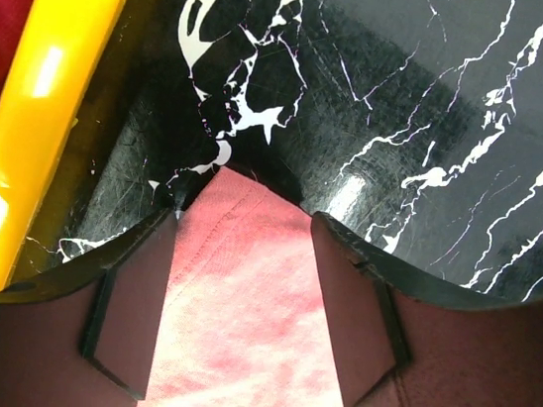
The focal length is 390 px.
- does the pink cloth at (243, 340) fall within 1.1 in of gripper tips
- no
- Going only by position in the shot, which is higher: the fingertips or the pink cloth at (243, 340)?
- the fingertips
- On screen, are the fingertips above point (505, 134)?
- no
